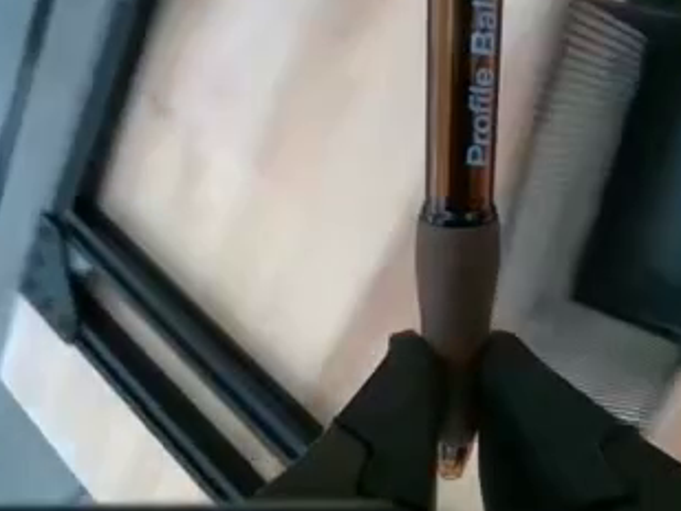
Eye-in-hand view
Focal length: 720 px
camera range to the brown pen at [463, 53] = 8.4 centimeters
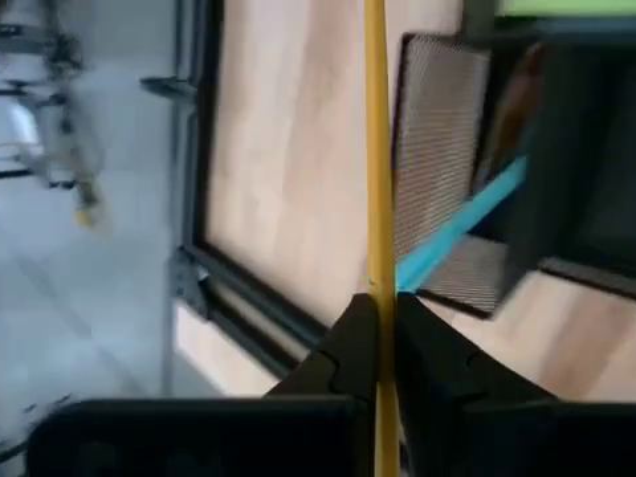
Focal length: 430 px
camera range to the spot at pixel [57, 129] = 281.7 centimeters
